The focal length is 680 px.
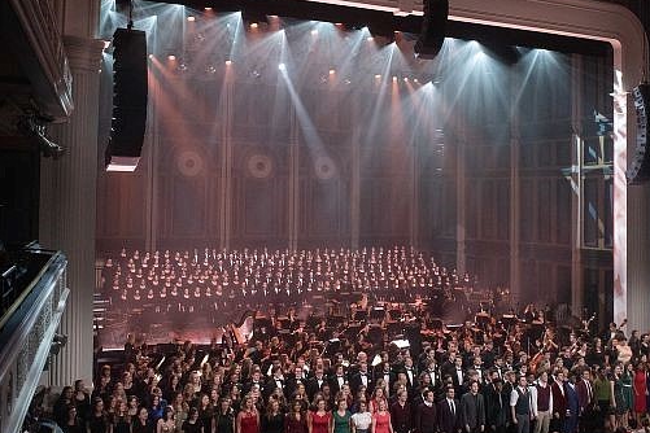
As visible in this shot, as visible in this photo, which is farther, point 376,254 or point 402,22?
point 376,254

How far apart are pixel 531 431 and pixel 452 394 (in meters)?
2.03

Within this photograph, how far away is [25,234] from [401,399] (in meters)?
6.64

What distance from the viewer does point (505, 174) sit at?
21.6 metres

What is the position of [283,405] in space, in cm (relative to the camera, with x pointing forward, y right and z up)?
(983, -58, -264)

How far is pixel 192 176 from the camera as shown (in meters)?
21.0

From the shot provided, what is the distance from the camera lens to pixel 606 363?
12.8 meters

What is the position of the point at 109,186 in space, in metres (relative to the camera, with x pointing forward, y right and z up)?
(19.76, -6.14, 0.88)

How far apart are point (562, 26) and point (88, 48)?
10587mm

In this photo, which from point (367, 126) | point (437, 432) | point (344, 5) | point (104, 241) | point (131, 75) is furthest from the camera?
point (367, 126)

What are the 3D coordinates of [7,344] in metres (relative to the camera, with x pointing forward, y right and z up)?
(4.38, -1.97, -0.79)

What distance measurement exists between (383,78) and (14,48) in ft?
62.8

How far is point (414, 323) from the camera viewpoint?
1468cm

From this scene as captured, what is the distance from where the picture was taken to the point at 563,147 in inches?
762

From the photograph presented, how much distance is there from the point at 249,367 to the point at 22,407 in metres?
5.43

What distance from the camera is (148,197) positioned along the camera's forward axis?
20.3 m

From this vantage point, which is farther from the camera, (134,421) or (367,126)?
(367,126)

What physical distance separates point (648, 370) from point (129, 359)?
893 centimetres

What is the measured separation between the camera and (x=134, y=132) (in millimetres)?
8685

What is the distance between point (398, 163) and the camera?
24.3 meters

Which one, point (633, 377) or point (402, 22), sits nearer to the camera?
point (633, 377)

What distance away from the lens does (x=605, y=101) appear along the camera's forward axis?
17699 mm

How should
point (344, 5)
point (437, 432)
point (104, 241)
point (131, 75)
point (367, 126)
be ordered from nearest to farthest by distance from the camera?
point (131, 75)
point (437, 432)
point (344, 5)
point (104, 241)
point (367, 126)
